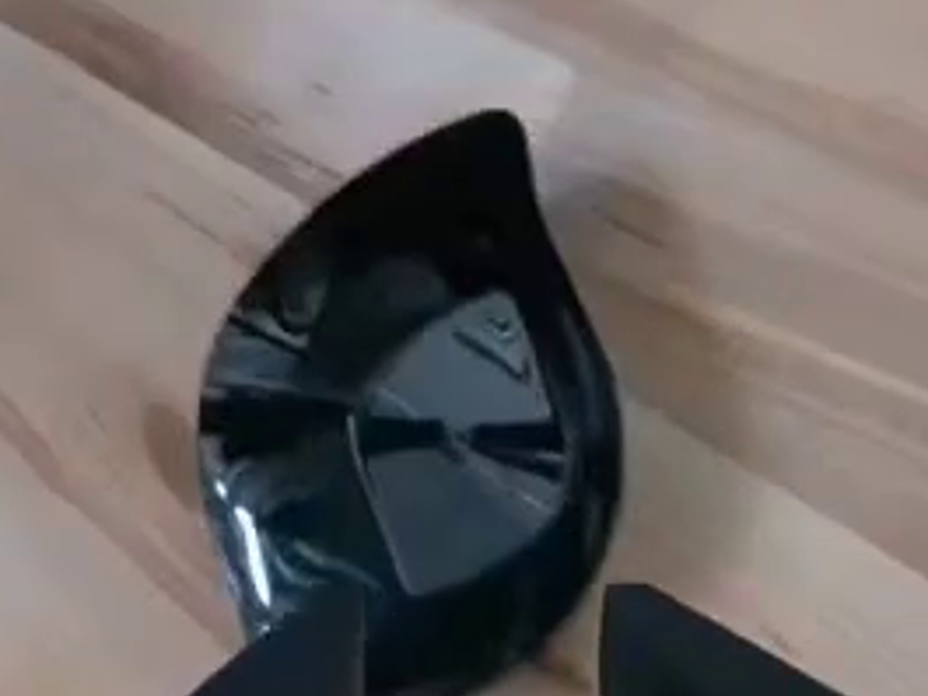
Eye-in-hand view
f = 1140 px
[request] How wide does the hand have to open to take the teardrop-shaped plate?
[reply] 7.0 cm.
